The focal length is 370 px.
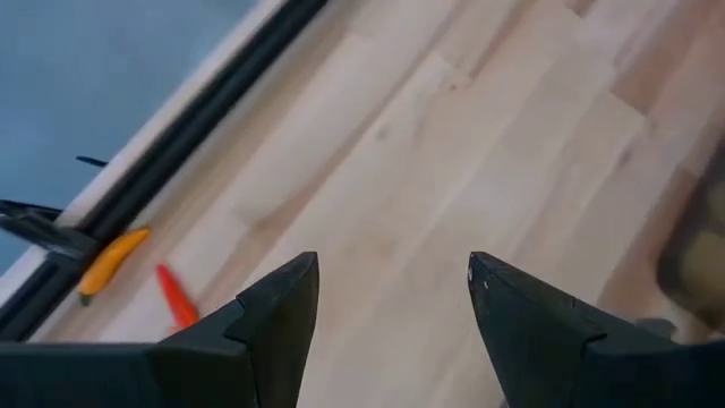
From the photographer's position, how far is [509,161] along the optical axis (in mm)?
298

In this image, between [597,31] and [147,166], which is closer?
[147,166]

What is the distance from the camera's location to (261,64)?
0.964 feet

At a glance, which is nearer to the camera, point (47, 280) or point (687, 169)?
point (47, 280)

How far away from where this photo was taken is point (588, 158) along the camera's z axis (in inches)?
11.86

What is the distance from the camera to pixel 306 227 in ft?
0.925

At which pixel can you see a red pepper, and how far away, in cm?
(176,297), 26.6 cm

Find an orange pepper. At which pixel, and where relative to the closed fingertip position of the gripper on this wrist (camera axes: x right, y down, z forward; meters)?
(113, 261), offset (-0.191, 0.020, 0.152)

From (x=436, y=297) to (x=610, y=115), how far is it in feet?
0.703

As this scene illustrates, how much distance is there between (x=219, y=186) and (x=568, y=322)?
0.878 ft

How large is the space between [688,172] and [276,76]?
0.351 m

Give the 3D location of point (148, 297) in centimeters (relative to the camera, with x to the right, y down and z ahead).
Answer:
(-15.9, 6.6, 26.8)

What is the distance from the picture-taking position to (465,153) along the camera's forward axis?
0.974 feet

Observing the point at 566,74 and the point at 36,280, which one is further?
the point at 566,74

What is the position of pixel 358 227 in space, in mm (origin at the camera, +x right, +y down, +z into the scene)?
(-5, 15, 284)

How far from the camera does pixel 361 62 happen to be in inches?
12.02

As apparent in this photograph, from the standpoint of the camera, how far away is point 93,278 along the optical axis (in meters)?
0.257

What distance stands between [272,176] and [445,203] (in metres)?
0.138

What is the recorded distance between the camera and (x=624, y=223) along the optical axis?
0.964 feet
